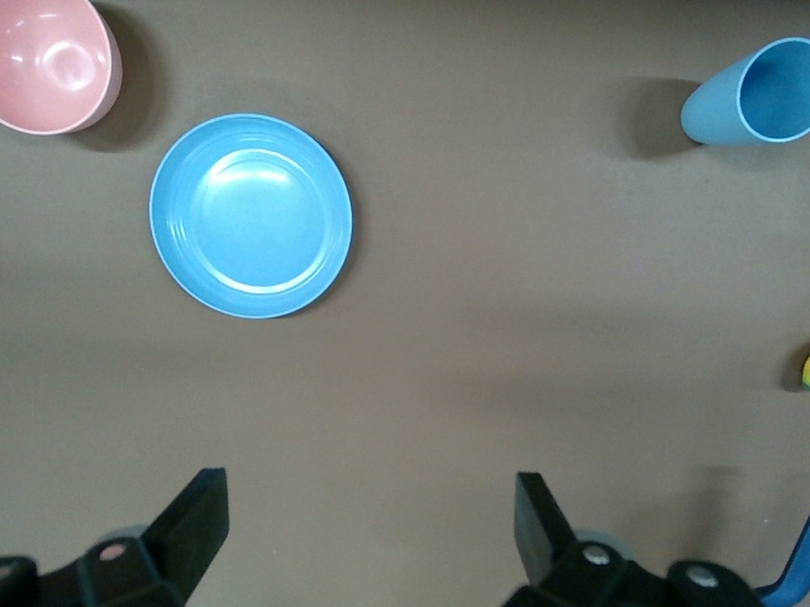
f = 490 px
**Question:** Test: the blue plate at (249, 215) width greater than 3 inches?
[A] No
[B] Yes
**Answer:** [B] Yes

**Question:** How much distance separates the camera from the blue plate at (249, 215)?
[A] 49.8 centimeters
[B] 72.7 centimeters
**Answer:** [A] 49.8 centimeters

